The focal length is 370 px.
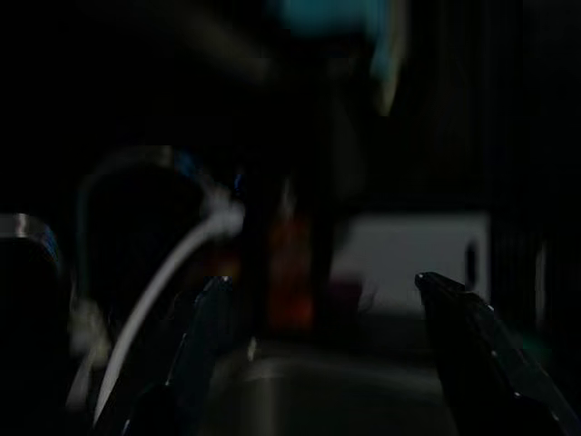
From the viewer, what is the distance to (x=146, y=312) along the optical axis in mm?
333

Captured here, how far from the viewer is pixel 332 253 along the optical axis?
79.5cm

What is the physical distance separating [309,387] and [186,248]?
0.987 ft

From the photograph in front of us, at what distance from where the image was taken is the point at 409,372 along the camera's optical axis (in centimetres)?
49.1

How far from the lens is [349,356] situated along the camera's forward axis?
53.7 cm

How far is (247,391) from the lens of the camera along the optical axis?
1.687 feet

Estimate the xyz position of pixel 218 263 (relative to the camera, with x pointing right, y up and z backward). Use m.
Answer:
(-0.118, -0.072, -0.582)

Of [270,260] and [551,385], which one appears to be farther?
[270,260]

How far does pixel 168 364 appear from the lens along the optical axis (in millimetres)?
69

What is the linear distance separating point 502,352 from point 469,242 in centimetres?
68.0

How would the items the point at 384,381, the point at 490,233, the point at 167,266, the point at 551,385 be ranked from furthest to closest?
1. the point at 490,233
2. the point at 384,381
3. the point at 167,266
4. the point at 551,385

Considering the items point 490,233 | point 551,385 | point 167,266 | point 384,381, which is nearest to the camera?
point 551,385

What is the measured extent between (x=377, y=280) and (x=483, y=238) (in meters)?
0.213

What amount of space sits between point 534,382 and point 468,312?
0.74 inches

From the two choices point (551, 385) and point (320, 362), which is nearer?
point (551, 385)

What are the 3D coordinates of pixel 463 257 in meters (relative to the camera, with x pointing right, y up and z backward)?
(0.315, -0.073, -0.681)

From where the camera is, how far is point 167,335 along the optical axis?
7.5 cm

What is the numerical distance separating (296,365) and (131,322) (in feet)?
0.972

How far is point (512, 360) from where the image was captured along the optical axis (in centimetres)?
6.8

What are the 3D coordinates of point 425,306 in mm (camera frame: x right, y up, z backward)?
(38, -25, -106)

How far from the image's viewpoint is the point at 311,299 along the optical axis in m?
0.659

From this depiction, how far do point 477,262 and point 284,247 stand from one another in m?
0.355

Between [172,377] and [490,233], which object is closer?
[172,377]
